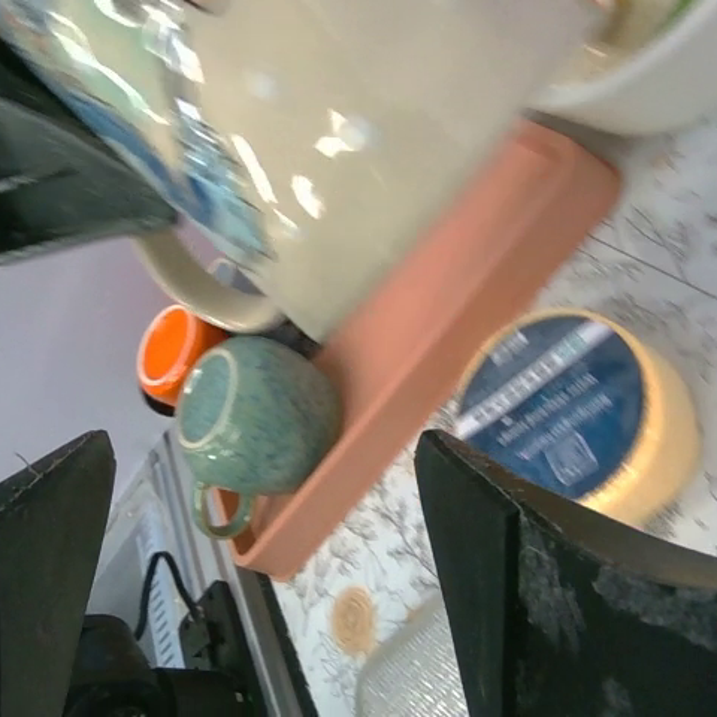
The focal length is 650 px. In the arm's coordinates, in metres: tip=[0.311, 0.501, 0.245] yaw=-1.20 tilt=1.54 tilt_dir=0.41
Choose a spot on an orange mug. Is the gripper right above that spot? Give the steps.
Orange mug: at (179, 335)
Spot straight below the gripper: (697, 615)
Error right in the picture ≈ -0.244 m
Error up in the picture ≈ 0.246 m
Picture right, in the arm's axes = (cos(yaw), sin(yaw)) = (cos(-1.20), sin(-1.20)) = (0.362, -0.932)
Picture up, in the arm's axes = (-sin(yaw), cos(yaw)) = (0.932, 0.362)
Move = error right × picture right + error up × picture up = -0.244 × (0.362, -0.932) + 0.246 × (0.932, 0.362) = (0.141, 0.316) m
New position = tip + move = (0.311, 0.501) + (0.141, 0.316) = (0.452, 0.817) m
Distance to move = √(0.141² + 0.316²) = 0.346 m
Lined up (within 0.02 m)? 0.346 ≥ 0.02, so no
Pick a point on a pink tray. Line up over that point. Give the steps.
Pink tray: at (539, 193)
Spot straight below the gripper: (697, 615)
Error right in the picture ≈ 0.012 m (as if seen from straight overhead; perspective puts the point's pixel left of the landing spot)
Error up in the picture ≈ 0.230 m
Picture right, in the arm's axes = (cos(yaw), sin(yaw)) = (cos(-1.20), sin(-1.20)) = (0.362, -0.932)
Picture up, in the arm's axes = (-sin(yaw), cos(yaw)) = (0.932, 0.362)
Move = error right × picture right + error up × picture up = 0.012 × (0.362, -0.932) + 0.230 × (0.932, 0.362) = (0.219, 0.072) m
New position = tip + move = (0.311, 0.501) + (0.219, 0.072) = (0.530, 0.573) m
Distance to move = √(0.219² + 0.072²) = 0.231 m
Lined up before moving (within 0.02 m)? 0.231 ≥ 0.02, so no
